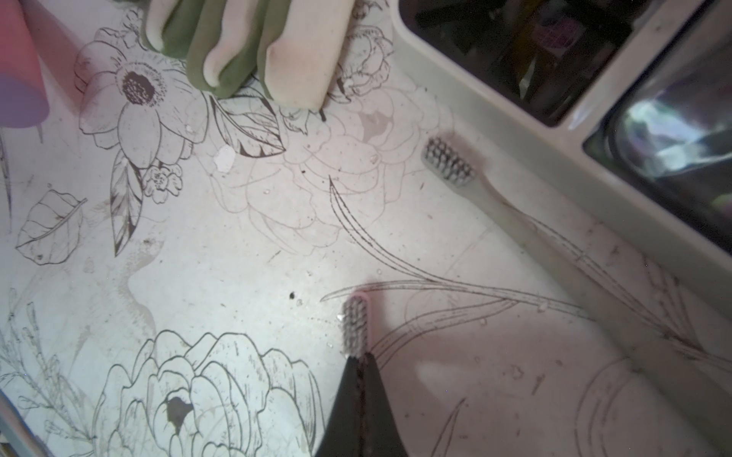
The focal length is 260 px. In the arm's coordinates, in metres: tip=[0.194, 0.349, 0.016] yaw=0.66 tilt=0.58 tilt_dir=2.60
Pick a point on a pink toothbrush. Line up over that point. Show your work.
Pink toothbrush: pixel (355, 324)
Spot straight below the gripper: (366, 360)
Error right in the picture ≈ -0.005 m
Error up in the picture ≈ 0.014 m
Picture right, in the arm's axes = (cos(yaw), sin(yaw)) = (cos(0.66), sin(0.66)) = (0.790, 0.613)
Picture up, in the arm's axes = (-sin(yaw), cos(yaw)) = (-0.613, 0.790)
Move = error right × picture right + error up × picture up = -0.005 × (0.790, 0.613) + 0.014 × (-0.613, 0.790) = (-0.013, 0.008) m
Goal = tip + move = (0.194, 0.349) + (-0.013, 0.008) = (0.181, 0.357) m
Distance to move = √((-0.013)² + 0.008²) = 0.015 m
Lined up before the move (within 0.02 m)? 0.015 < 0.02, so yes
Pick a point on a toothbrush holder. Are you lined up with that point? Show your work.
Toothbrush holder: pixel (574, 166)
Spot straight below the gripper: (366, 360)
Error right in the picture ≈ 0.066 m
Error up in the picture ≈ 0.066 m
Picture right, in the arm's axes = (cos(yaw), sin(yaw)) = (cos(0.66), sin(0.66)) = (0.790, 0.613)
Picture up, in the arm's axes = (-sin(yaw), cos(yaw)) = (-0.613, 0.790)
Move = error right × picture right + error up × picture up = 0.066 × (0.790, 0.613) + 0.066 × (-0.613, 0.790) = (0.012, 0.093) m
Goal = tip + move = (0.194, 0.349) + (0.012, 0.093) = (0.206, 0.442) m
Distance to move = √(0.012² + 0.093²) = 0.094 m
Lined up (within 0.02 m)? 0.094 ≥ 0.02, so no
